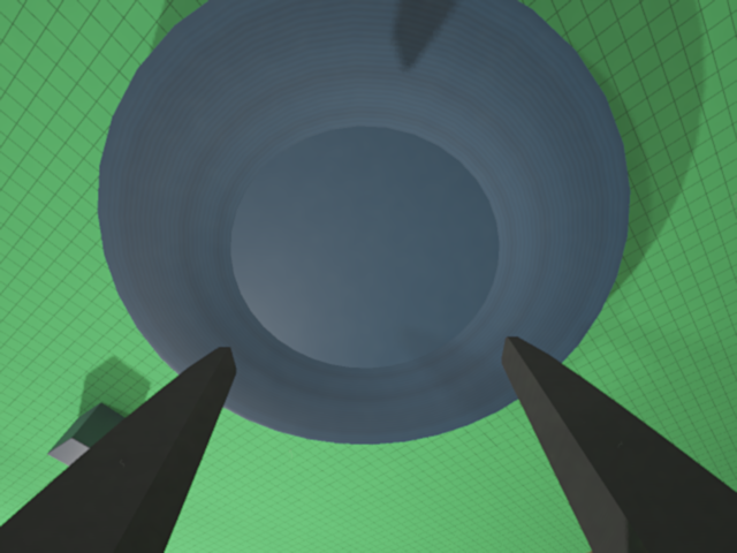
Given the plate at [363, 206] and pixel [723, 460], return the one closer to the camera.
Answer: plate at [363, 206]
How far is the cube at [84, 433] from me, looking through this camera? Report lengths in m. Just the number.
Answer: 0.208
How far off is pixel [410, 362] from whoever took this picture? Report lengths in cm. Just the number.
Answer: 20.4
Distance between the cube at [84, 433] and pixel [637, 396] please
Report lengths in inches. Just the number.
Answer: 13.7
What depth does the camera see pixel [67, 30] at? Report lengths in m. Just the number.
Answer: 0.129
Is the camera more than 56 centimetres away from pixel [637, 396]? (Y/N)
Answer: N
